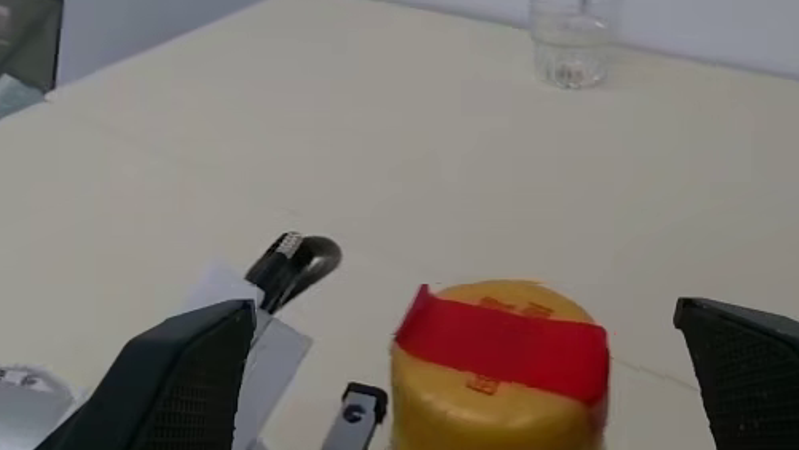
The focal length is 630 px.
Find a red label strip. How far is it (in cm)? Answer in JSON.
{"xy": [549, 355], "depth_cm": 8.4}
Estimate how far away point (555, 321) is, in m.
0.089
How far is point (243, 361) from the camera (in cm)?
9.2
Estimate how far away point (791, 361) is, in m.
0.075
